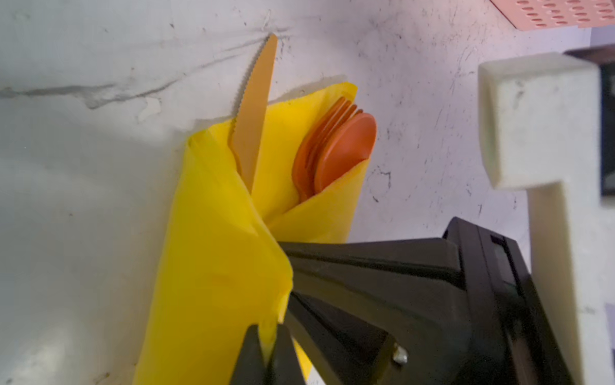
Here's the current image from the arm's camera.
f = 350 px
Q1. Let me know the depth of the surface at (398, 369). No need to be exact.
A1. I'd say 5 in.

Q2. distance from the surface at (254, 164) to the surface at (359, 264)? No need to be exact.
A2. They're about 2 in apart.

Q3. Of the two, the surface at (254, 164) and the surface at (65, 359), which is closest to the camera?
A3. The surface at (65, 359) is the nearer one.

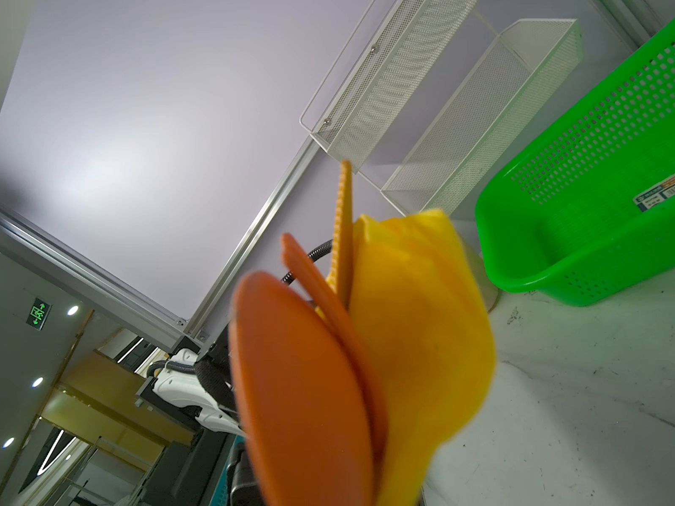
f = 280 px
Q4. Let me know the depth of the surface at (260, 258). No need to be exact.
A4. I'd say 25 in.

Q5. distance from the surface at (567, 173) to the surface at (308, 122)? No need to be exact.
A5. They're about 18 in apart.

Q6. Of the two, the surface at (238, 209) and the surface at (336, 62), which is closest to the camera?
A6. The surface at (336, 62) is the nearer one.

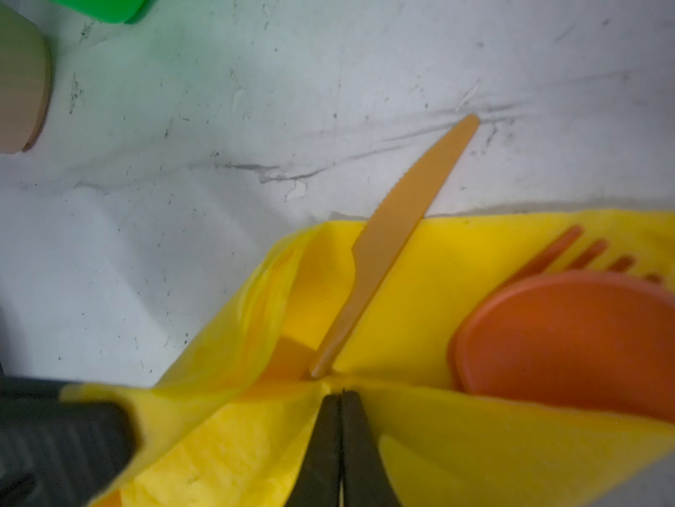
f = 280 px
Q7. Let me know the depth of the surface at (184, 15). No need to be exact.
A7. I'd say 6 in.

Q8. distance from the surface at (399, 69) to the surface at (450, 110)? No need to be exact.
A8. They're about 1 in apart.

